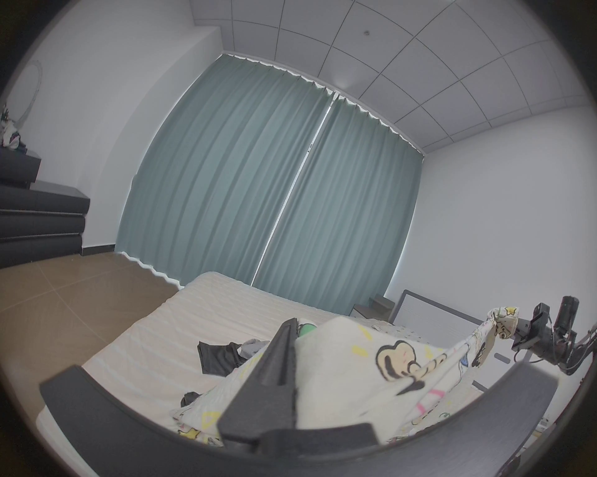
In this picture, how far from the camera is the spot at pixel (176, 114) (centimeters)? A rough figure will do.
125 centimeters.
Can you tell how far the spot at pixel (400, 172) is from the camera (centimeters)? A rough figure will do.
186 centimeters.
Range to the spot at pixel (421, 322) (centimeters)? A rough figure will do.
124 centimeters.
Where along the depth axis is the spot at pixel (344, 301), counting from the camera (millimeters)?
1771 millimeters.
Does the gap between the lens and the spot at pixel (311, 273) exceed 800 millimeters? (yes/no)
Yes.
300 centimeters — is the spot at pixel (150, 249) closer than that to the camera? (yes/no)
Yes.
